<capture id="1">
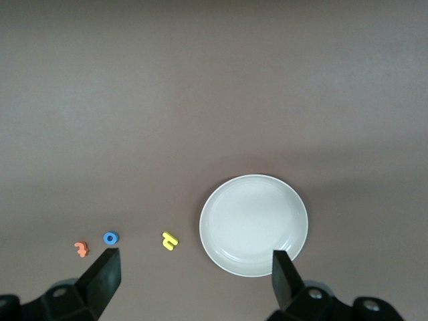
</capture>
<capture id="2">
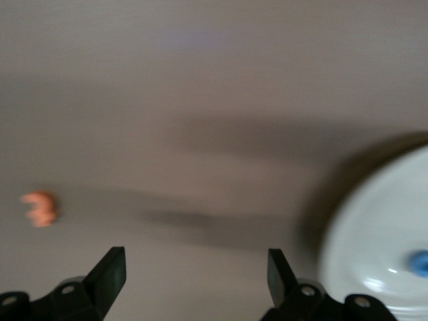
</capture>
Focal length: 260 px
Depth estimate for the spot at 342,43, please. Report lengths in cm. 17.5
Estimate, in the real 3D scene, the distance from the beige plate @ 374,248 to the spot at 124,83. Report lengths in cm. 24.7
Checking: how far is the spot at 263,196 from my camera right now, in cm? 21.3
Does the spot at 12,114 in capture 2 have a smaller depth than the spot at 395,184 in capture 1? Yes.
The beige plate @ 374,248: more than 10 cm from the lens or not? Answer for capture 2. Yes.
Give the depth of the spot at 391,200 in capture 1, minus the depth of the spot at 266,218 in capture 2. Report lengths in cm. 26.5
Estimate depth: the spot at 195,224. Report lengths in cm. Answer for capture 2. 22.3
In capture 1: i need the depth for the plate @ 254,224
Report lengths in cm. 49.0
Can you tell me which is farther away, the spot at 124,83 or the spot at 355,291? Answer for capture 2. spot at 355,291
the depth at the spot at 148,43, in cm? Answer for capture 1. 44.2
